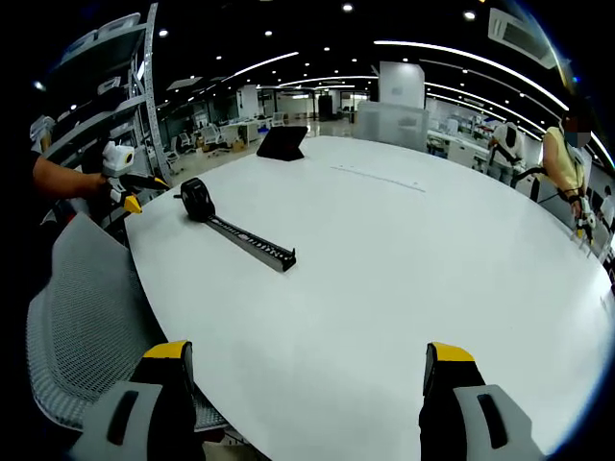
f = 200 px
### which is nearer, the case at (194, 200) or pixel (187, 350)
Pixel (187, 350) is nearer.

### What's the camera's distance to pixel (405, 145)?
Maybe 102.6 cm.

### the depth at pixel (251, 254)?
28.6 cm, roughly.

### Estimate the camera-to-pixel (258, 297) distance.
Maybe 22.7 cm.

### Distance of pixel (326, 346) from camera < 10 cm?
no

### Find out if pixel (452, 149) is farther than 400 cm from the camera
no

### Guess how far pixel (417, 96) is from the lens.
Approximately 339.2 cm.

